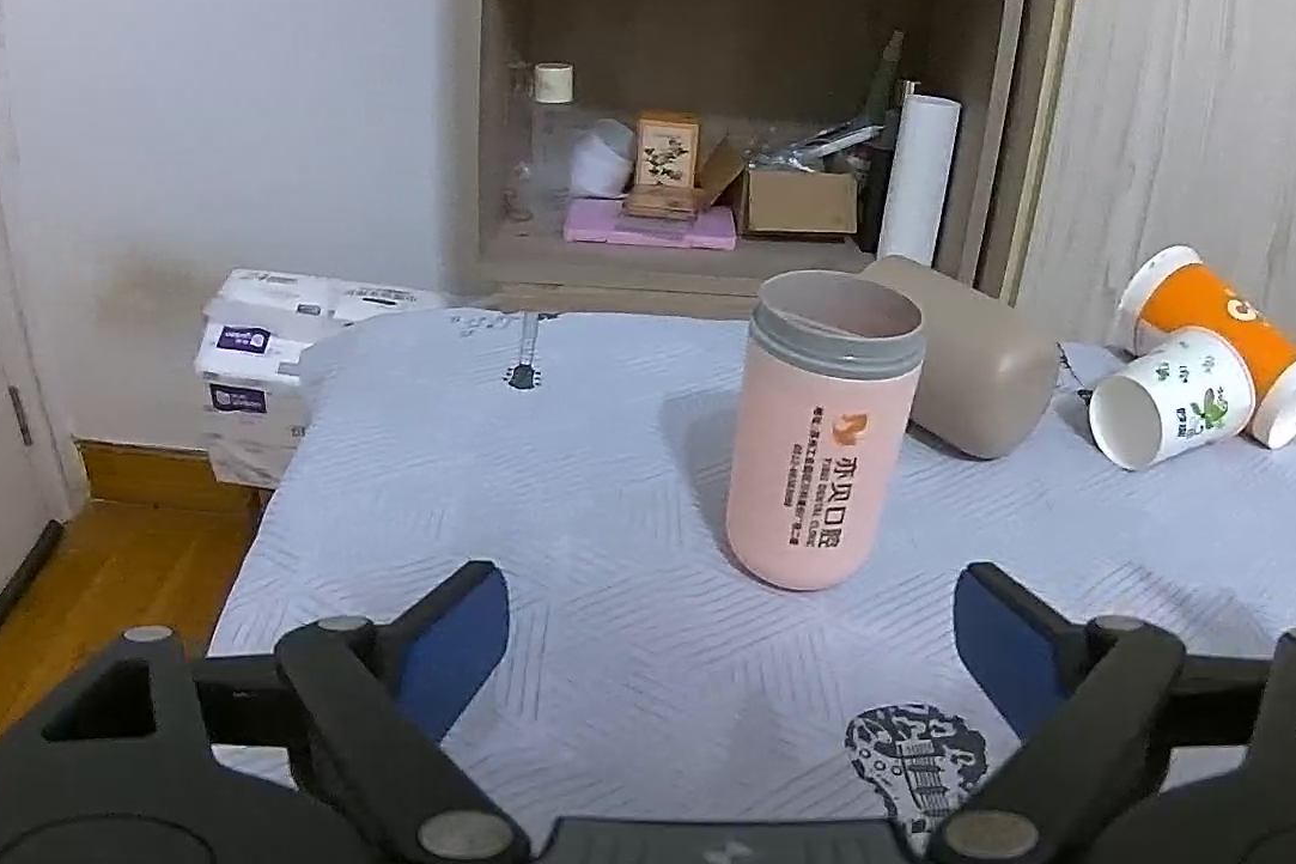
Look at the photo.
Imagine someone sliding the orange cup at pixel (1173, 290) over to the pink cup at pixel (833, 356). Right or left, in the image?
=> Left
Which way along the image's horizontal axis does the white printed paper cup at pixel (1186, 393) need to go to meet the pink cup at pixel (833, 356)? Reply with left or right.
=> Left
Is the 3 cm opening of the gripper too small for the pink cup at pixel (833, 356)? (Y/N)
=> Y
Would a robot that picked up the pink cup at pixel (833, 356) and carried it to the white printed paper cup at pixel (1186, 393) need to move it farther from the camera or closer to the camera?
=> Farther
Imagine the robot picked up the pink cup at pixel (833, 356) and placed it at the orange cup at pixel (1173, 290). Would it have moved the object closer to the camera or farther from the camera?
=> Farther
